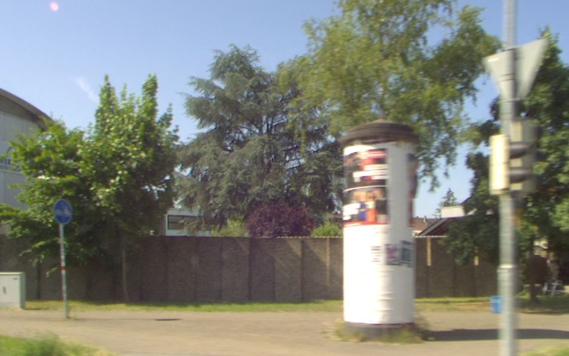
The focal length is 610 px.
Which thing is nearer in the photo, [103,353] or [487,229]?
[103,353]

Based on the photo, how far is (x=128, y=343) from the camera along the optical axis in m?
11.1

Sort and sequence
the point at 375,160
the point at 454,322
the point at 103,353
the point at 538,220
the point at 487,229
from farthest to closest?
the point at 487,229 > the point at 538,220 > the point at 454,322 > the point at 375,160 > the point at 103,353

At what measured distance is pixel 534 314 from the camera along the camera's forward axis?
17.6 m

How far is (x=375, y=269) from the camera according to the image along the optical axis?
1196 cm

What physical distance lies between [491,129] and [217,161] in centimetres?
2747

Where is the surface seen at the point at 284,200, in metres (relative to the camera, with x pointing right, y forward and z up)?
(0.03, 47.75, -1.78)

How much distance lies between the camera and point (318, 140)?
5178cm

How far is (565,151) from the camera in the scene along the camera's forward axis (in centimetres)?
1824

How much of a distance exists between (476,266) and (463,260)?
5148 mm

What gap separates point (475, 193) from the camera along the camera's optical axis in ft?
62.6

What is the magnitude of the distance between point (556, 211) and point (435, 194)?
361 centimetres

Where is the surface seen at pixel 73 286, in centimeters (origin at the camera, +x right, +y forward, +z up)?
(-799, 2276, -395)

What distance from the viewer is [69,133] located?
2159cm

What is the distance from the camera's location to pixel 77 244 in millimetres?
19883

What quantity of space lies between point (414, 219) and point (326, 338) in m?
2.97

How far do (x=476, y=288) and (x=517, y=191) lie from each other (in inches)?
711

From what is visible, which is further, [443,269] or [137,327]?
[443,269]

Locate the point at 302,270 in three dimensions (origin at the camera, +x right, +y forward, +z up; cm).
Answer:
(68, 2288, -339)

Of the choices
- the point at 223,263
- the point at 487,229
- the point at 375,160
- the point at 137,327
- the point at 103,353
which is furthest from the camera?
the point at 223,263

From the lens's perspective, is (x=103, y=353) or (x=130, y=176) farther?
(x=130, y=176)

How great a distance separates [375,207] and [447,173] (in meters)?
8.70

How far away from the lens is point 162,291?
22655 mm
